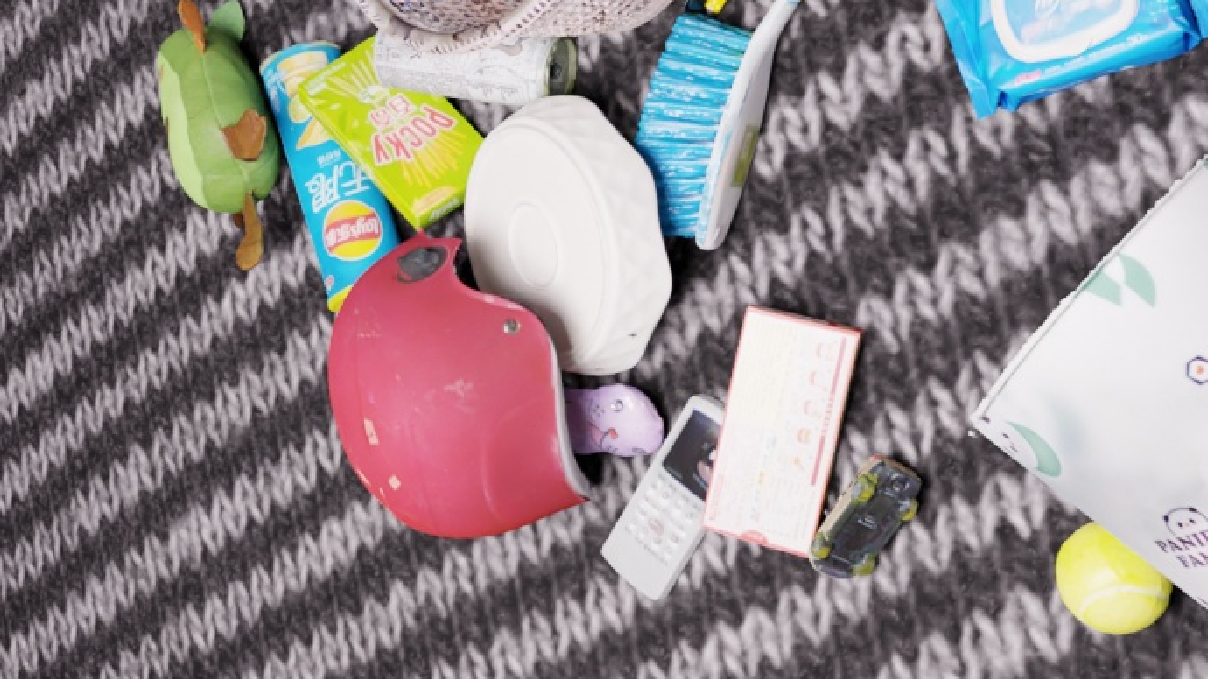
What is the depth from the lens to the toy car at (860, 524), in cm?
104.6
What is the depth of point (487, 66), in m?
1.173
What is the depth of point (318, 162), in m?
1.256
